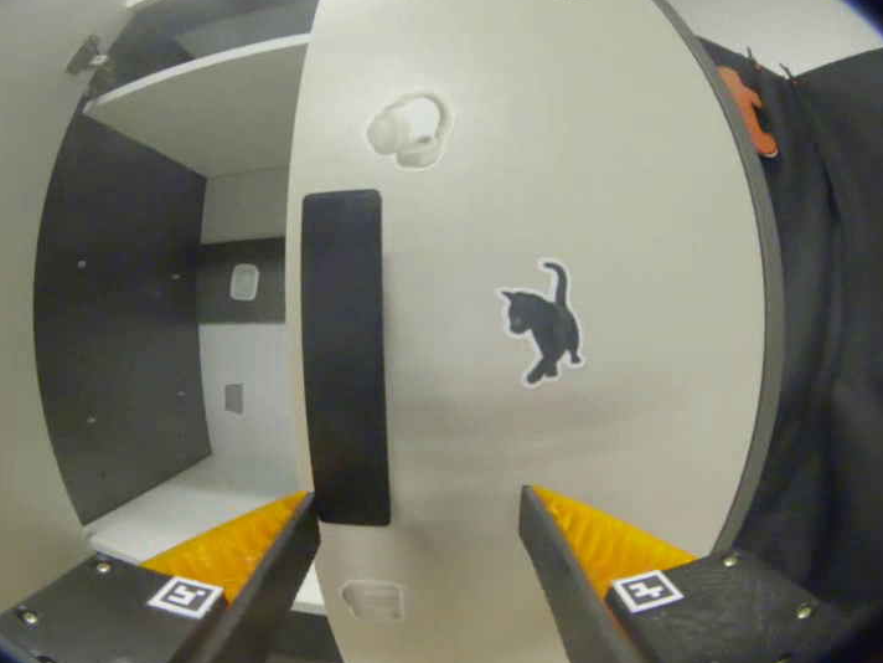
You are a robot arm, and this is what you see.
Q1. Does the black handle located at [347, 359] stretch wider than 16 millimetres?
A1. Yes.

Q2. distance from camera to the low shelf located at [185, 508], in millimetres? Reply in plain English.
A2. Seen from the camera, the low shelf located at [185, 508] lies at a depth of 316 millimetres.

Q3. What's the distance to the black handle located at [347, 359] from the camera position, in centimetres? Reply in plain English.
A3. Seen from the camera, the black handle located at [347, 359] lies at a depth of 13 centimetres.

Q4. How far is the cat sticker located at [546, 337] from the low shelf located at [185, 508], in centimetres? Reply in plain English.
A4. Straight-line distance, the cat sticker located at [546, 337] to the low shelf located at [185, 508]: 38 centimetres.

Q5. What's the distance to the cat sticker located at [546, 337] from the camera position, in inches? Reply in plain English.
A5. The distance from the camera to the cat sticker located at [546, 337] is 6 inches.

